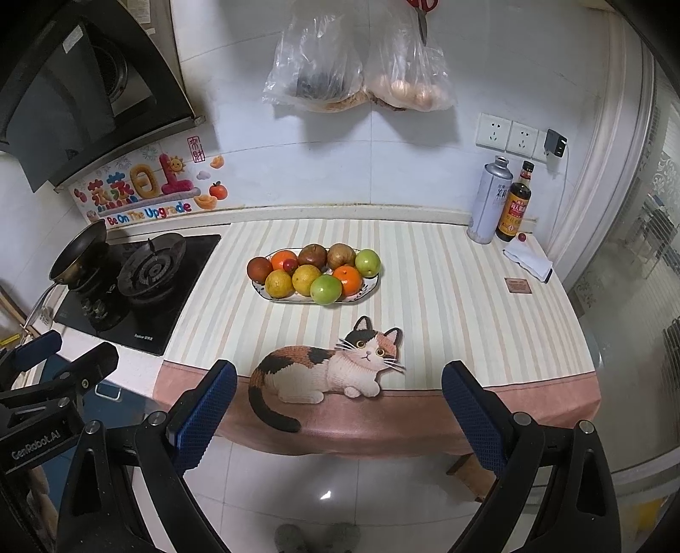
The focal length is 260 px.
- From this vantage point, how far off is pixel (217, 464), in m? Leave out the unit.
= 0.924
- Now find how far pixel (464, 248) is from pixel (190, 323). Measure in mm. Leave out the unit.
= 703
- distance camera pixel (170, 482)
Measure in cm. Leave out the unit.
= 4.3
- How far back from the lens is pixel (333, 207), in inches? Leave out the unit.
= 27.8
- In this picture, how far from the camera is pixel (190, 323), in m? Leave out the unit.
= 0.524
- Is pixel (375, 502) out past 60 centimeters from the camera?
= yep
